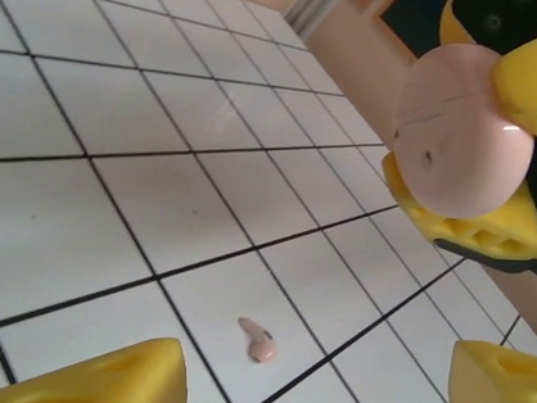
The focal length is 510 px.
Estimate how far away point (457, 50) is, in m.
0.136
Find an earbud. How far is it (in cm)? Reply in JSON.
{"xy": [262, 343], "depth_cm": 33.0}
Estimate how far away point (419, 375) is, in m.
0.434
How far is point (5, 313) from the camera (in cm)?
24.4
